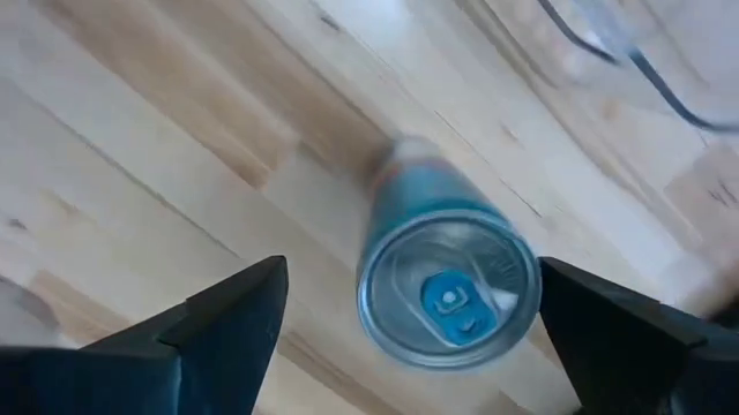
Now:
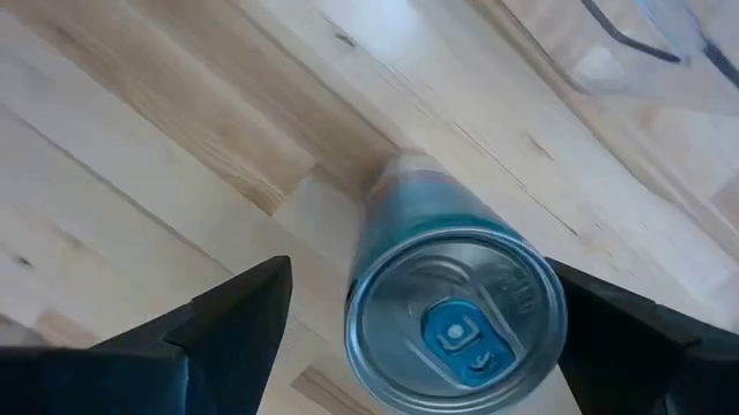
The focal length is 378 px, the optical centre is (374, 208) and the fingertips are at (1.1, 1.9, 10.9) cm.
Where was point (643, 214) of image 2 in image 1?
[603, 201]
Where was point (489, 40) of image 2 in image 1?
[469, 33]
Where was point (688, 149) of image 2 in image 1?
[644, 142]
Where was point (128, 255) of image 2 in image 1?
[121, 223]
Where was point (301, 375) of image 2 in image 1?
[284, 338]
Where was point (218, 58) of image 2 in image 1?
[208, 35]
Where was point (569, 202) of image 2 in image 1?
[535, 186]
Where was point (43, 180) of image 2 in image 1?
[40, 149]
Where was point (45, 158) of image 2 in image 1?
[42, 127]
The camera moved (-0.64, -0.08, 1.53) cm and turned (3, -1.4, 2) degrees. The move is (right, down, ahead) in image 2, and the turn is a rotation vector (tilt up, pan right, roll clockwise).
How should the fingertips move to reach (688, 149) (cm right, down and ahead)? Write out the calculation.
Match in image 1: (644, 142)
Lens distortion: small
Corrected for the turn = (644, 142) rotated by (-3, 1.4, -2) degrees = (654, 152)
Shift in x = 654 − 688 = -34 px
Pixels from centre = 654 − 374 = 280 px
Depth = (focal length × move right − pixels from centre × move ahead) ÷ shift = (378 × (-0.64) − 280 × 1.53) ÷ (-34) = (-241.92 − 428.4) ÷ (-34) = -670.32 ÷ (-34) = 19.7 cm
Right of the camera ≈ 16.6 cm
Down from the camera ≈ -3.1 cm
Offset = (right, down, depth) − fingertips = (16.6, -3.1, 19.7) − (1.1, 1.9, 10.9) = (15.5, -5.0, 8.8) cm
Would closing now pinch that exact spot? no
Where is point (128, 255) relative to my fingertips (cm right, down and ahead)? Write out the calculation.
Match in image 1: (121, 223)
Lens distortion: small
Corrected for the turn = (121, 223) rotated by (-3, 1.4, -2) degrees = (134, 251)
Shift in x = 134 − 128 = 6 px, too small to triangulate
Depth by eye ≈ 22.4 cm
Right of the camera = (x − centre x) × depth ÷ focal length = (128 − 374) × 22.4 ÷ 378 = -14.6 cm
Down from the camera = (y − centre y) × depth ÷ focal length = (255 − 208) × 22.4 ÷ 378 = 2.8 cm
Offset = (right, down, depth) − fingertips = (-14.6, 2.8, 22.4) − (1.1, 1.9, 10.9) = (-15.7, 0.9, 11.5) cm
Would closing now pinch that exact spot? no
